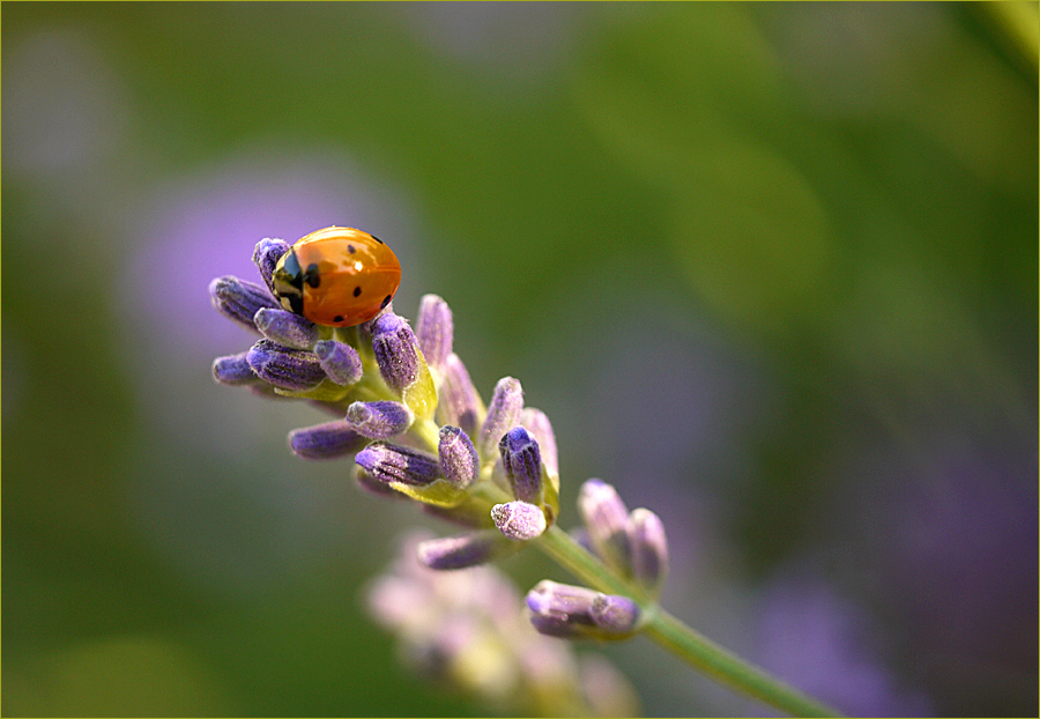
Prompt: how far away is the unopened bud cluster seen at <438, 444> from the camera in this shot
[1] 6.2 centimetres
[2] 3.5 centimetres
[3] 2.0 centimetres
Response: 1

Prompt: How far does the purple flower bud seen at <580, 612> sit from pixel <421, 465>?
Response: 1.2 centimetres

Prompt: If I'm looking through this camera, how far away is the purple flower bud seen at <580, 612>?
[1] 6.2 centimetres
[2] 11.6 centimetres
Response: 1

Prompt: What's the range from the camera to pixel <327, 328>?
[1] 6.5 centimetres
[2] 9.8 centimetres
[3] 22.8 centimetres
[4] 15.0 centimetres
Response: 1

